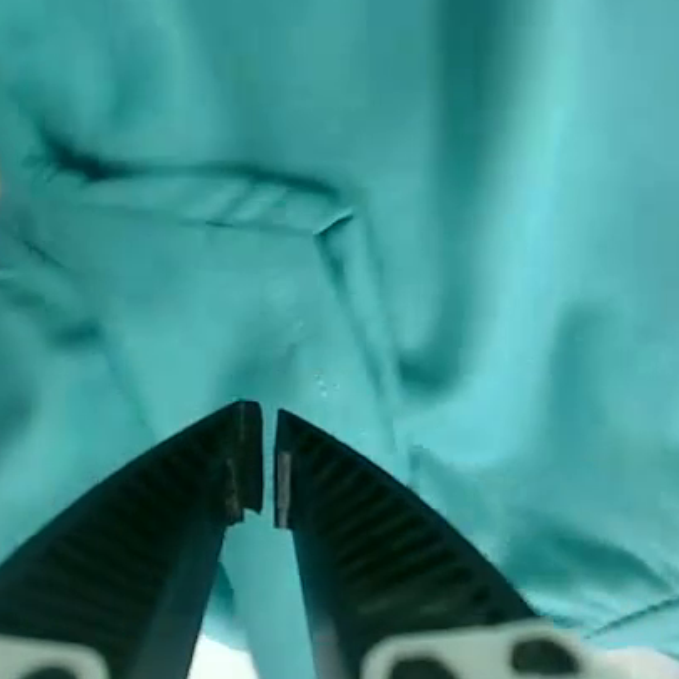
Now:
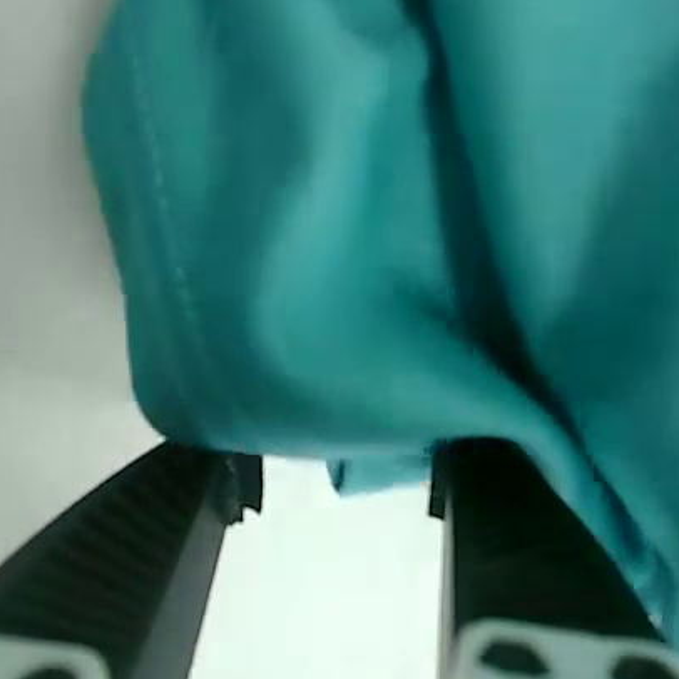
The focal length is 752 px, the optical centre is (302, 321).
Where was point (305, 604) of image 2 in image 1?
hidden
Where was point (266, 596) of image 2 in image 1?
hidden
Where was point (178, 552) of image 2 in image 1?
on the gripper
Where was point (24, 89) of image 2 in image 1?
out of view
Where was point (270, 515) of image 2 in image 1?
hidden
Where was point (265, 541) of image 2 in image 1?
hidden
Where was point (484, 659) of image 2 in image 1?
on the gripper
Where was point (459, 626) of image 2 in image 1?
on the gripper
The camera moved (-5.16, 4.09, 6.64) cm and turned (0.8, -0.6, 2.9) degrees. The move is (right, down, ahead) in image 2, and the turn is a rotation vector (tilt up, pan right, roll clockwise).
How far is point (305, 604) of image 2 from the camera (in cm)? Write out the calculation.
Match in image 1: hidden, so can't triangulate
Depth by eye ≈ 14.8 cm
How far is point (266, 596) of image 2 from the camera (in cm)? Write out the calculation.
Match in image 1: hidden, so can't triangulate
Depth by eye ≈ 14.7 cm
